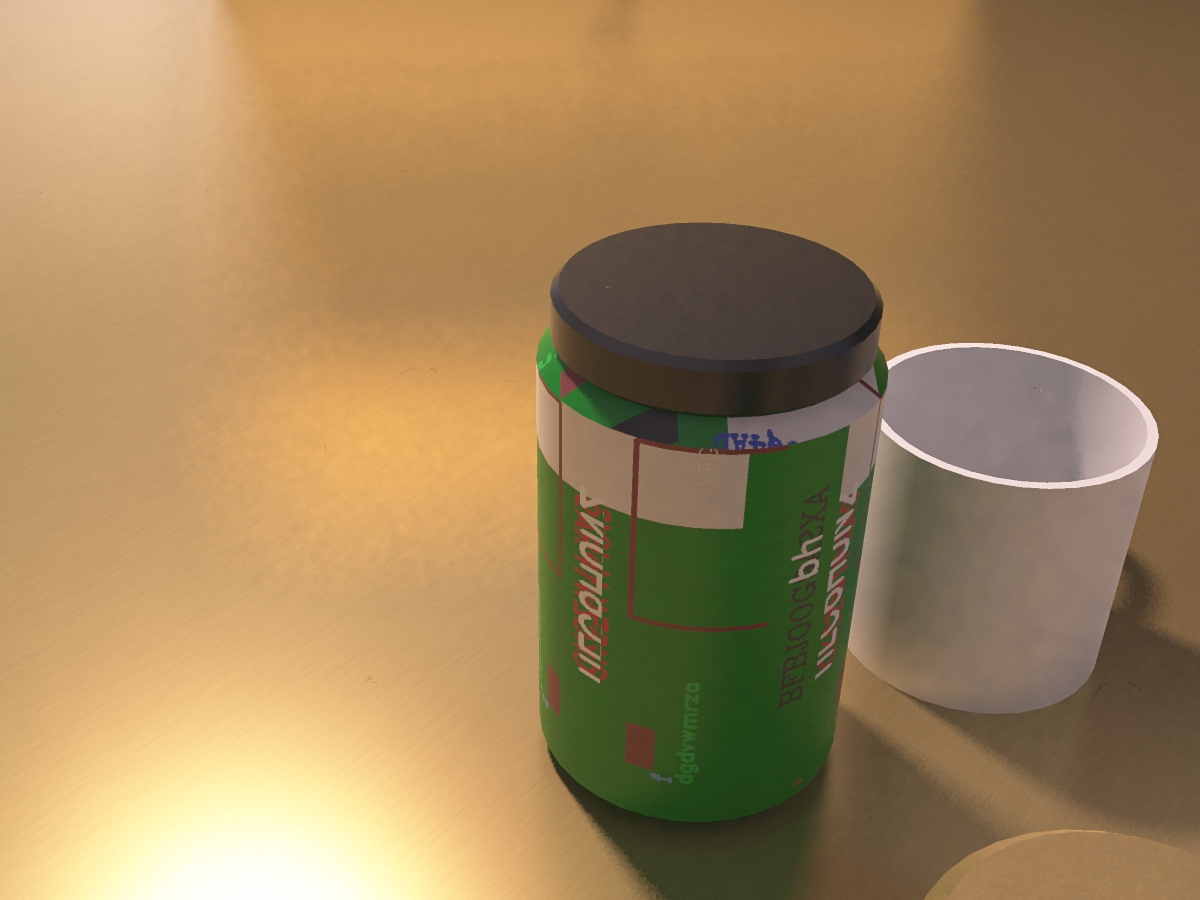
Need the farther of the jar at column 702, row 511 and the mug at column 992, row 549 from the camera.
Answer: The mug.
camera to the point at column 934, row 468 distance pls
(in cm) Round it. Don't use digits.
Answer: Thirty-eight centimetres.
From this vantage point, how far off is the point at column 833, row 797 (cm)? Round it. Don't use digits.
Answer: Thirty-eight centimetres.
At what distance from the camera does the point at column 1134, row 580 appear (cm)? Round it. Don't use digits.
Answer: Forty-seven centimetres.
